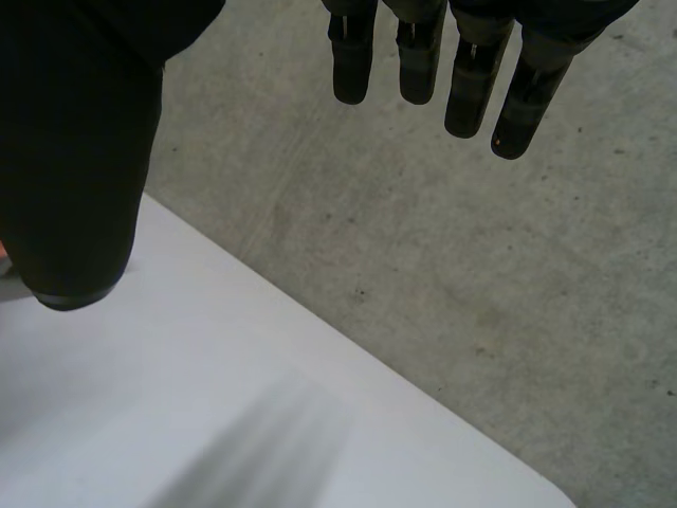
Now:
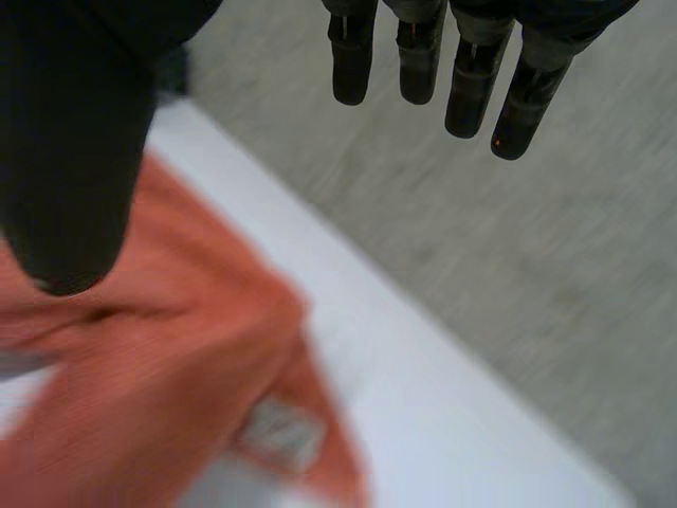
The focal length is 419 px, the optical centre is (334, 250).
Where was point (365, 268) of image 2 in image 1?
[305, 315]
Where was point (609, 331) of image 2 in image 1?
[531, 343]
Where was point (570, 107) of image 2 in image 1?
[466, 150]
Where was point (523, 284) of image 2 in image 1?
[451, 311]
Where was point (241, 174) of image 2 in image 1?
[172, 239]
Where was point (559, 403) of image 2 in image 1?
[499, 417]
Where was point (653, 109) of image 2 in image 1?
[532, 147]
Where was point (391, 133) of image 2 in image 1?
[314, 186]
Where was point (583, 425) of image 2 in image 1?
[524, 434]
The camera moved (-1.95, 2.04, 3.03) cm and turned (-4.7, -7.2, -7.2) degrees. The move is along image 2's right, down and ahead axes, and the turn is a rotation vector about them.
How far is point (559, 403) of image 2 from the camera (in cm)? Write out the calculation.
Match in image 1: (499, 417)
Lens distortion: small
Without the rotation = (499, 417) rotated by (4.7, 7.2, 7.2) degrees = (535, 409)
Disparity in x = 535 - 559 = -24 px
Pixels from centre = 535 - 334 = 201 px
Depth = (focal length * move right - pixels from centre * move ahead) / disparity = (419 * (-1.95) - 201 * 3.03) / (-24) = (-817.05 - 609.03) / (-24) = -1426.08 / (-24) = 59.4 cm
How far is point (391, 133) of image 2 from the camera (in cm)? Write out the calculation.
Match in image 1: (314, 186)
Lens distortion: small
Without the rotation = (314, 186) rotated by (4.7, 7.2, 7.2) degrees = (377, 151)
Disparity in y = 151 - 133 = 18 px
Pixels from centre = 151 - 250 = -99 px
Depth = (focal length * move down - pixels from centre * move ahead) / disparity = (419 * 2.04 - (-99) * 3.03) / 18 = (854.76 - (-299.97)) / 18 = 1154.73 / 18 = 64.2 cm
